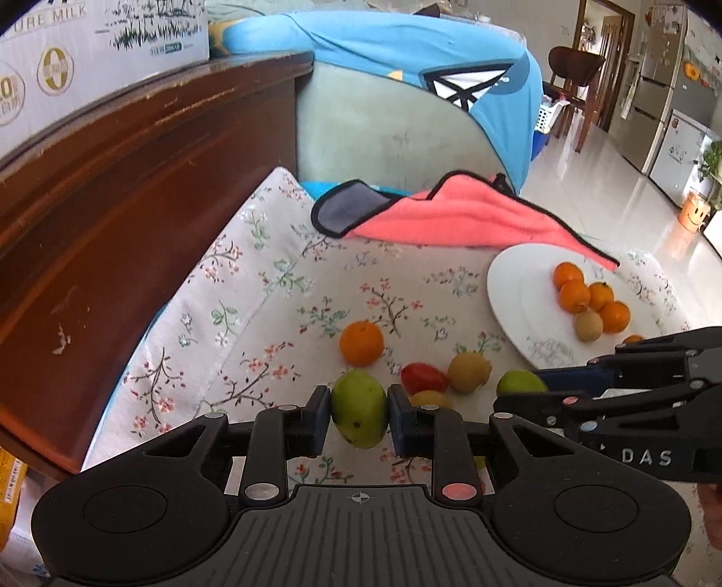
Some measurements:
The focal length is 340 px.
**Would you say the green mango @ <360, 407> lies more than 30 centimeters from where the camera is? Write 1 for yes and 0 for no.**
0

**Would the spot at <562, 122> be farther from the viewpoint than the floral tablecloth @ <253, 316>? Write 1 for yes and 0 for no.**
1

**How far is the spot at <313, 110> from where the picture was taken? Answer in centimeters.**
38.2 centimeters

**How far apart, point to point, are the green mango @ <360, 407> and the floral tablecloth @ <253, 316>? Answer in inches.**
5.9 inches

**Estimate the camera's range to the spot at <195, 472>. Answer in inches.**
2.5 inches

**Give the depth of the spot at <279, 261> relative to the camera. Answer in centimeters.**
29.0 centimeters

